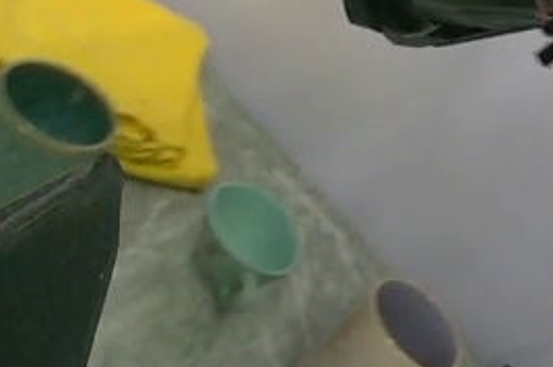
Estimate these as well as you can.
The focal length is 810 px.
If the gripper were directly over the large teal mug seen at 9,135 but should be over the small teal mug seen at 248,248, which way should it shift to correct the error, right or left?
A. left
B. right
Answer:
B. right
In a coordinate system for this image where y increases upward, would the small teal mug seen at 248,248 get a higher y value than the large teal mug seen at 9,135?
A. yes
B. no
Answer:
B. no
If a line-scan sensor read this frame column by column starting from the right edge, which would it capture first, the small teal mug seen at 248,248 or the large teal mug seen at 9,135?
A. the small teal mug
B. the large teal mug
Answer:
A. the small teal mug
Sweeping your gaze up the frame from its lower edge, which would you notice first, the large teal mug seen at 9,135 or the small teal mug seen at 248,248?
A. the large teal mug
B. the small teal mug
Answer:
B. the small teal mug
